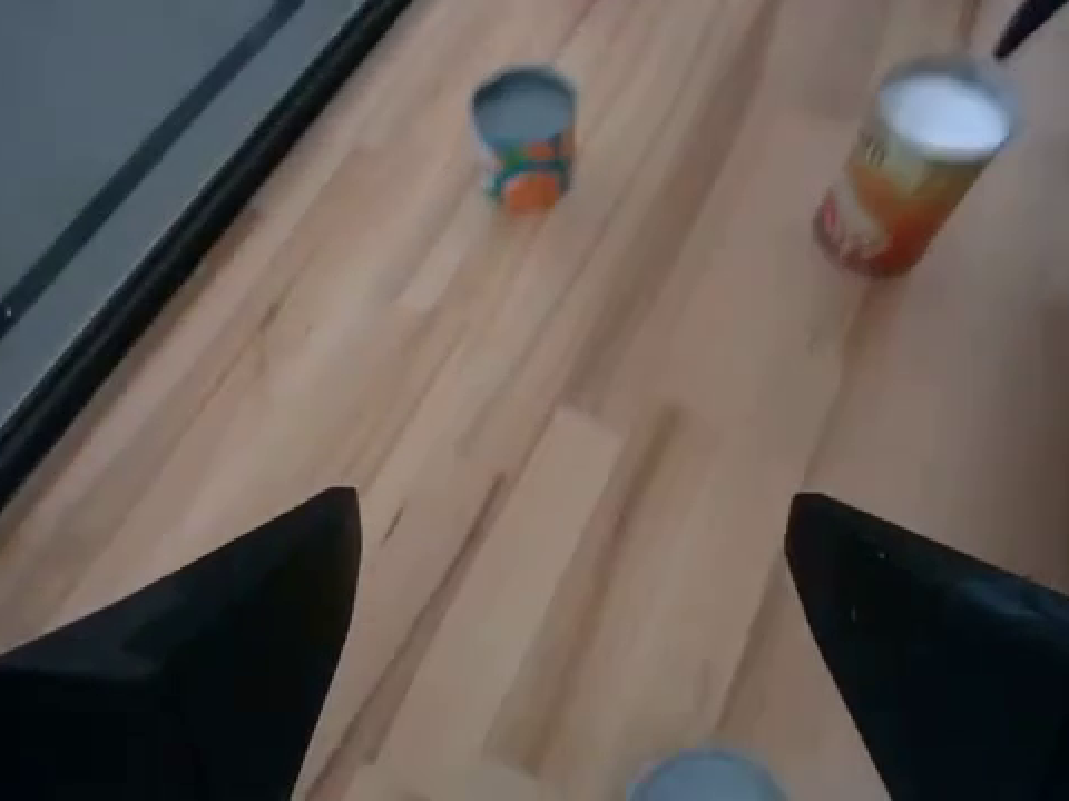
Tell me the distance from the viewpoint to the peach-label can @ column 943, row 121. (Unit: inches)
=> 13.9
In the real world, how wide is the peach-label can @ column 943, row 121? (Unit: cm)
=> 6.3
